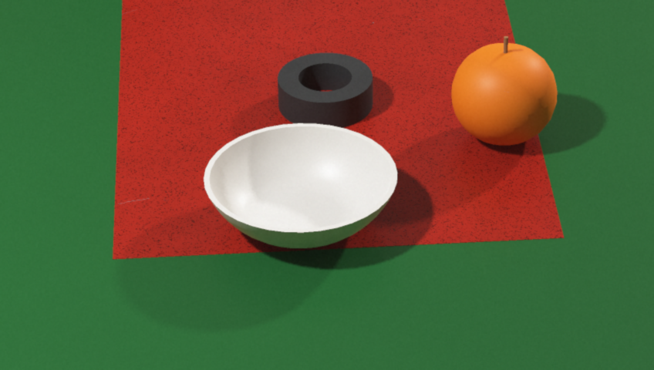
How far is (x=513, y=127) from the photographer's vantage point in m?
1.258

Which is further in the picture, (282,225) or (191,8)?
(191,8)

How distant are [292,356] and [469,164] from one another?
200 mm

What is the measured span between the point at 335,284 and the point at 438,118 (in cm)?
17.3

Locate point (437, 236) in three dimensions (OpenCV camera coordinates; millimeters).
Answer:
(61, 28, 1214)

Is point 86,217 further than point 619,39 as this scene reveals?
No

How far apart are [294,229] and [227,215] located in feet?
0.128

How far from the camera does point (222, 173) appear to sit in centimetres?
122.9

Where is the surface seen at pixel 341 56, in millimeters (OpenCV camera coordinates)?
(9, -78, 1336)

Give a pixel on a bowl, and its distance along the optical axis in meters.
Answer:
(301, 183), 1.249 meters

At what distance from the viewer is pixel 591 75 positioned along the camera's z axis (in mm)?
1350

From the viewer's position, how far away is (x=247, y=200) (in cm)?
123.3

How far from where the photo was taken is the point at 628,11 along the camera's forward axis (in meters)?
1.413

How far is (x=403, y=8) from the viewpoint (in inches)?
55.91

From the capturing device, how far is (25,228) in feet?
4.023

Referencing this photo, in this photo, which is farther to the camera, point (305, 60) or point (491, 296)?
point (305, 60)

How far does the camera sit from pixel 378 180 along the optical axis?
4.024 ft

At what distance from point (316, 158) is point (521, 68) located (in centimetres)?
12.7
